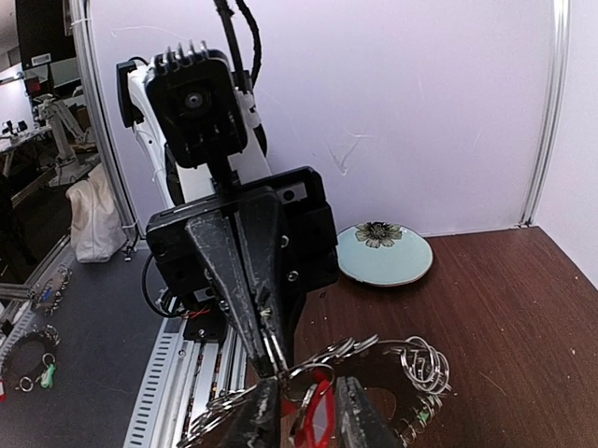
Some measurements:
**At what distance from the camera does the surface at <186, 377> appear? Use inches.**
15.8in or so.

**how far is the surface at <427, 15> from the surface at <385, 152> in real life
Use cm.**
approx 30.1cm

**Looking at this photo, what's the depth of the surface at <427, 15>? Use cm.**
That's 48.9cm.

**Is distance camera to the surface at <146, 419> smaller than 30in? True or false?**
True

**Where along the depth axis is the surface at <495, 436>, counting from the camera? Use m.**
About 0.285m from the camera.

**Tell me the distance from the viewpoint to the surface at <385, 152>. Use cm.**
That's 63.7cm.

